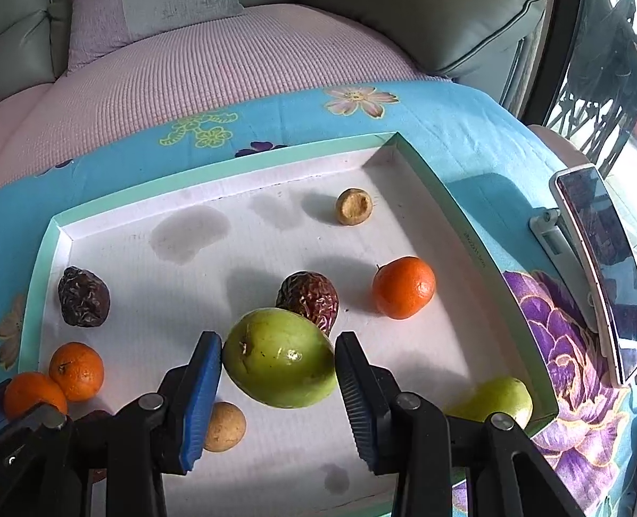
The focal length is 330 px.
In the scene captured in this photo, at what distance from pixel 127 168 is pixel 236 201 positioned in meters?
0.129

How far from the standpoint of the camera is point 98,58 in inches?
18.80

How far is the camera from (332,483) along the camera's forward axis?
0.451ft

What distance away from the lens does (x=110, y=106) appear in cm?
34.4

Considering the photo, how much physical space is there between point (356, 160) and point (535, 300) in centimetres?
17.4

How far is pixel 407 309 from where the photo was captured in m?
0.170

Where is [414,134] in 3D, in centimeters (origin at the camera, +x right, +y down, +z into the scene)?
(9.5, -11.9, 29.1)

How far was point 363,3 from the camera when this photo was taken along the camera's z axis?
48.0 centimetres

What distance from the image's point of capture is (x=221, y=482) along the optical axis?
134 millimetres

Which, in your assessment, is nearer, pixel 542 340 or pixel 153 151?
pixel 542 340

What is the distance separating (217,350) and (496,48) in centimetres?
56.4

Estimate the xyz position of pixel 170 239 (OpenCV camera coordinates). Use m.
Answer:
(-0.107, -0.014, 0.219)

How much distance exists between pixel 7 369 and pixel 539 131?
103.9cm

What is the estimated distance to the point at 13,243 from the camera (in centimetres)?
21.7

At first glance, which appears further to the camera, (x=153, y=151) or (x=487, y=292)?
(x=153, y=151)

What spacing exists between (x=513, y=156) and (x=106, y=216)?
0.380 metres

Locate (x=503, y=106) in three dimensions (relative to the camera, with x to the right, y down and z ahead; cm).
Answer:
(37.1, -29.0, 51.4)

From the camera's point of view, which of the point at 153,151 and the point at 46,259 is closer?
the point at 46,259

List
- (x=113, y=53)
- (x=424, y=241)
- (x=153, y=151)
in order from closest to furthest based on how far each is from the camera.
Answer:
(x=424, y=241) → (x=153, y=151) → (x=113, y=53)

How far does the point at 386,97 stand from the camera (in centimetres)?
33.2

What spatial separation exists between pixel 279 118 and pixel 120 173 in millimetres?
165

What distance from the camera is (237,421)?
0.137m

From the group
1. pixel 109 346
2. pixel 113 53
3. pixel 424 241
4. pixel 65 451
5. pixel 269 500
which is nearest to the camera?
pixel 65 451
